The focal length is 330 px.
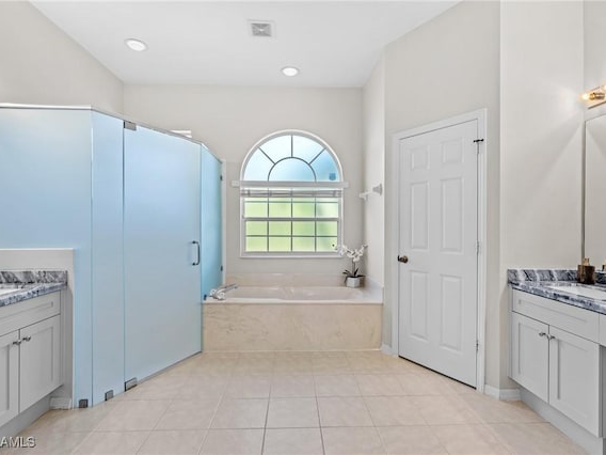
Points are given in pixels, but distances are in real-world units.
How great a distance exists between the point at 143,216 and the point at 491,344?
9.30 ft

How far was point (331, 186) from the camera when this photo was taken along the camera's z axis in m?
4.17

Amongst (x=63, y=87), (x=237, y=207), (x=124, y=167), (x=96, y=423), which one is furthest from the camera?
(x=237, y=207)

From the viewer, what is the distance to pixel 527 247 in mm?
2344

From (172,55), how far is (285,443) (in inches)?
140

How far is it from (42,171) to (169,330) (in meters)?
1.55

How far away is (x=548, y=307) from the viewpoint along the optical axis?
2014 millimetres

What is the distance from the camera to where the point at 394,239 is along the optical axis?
10.0 ft

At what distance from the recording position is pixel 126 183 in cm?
246

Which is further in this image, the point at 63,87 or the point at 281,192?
the point at 281,192

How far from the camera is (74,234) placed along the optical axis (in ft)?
7.29

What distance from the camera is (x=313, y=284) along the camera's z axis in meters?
4.12

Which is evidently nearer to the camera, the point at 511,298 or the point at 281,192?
the point at 511,298

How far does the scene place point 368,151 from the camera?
3.87 m

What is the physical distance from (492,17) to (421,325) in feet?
8.05

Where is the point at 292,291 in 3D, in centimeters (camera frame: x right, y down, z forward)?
(-12, 78, 399)

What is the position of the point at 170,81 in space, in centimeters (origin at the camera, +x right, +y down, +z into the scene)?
(-162, -177, 395)

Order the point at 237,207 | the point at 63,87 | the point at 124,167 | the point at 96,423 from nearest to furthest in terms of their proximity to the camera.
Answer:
the point at 96,423
the point at 124,167
the point at 63,87
the point at 237,207

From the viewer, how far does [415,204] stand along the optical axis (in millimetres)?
2881

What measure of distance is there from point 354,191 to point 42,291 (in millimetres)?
3259

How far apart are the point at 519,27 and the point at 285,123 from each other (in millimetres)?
2531

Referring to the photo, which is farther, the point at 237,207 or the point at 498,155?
the point at 237,207

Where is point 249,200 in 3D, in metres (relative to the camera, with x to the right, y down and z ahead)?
(-0.70, -0.36, 4.24)
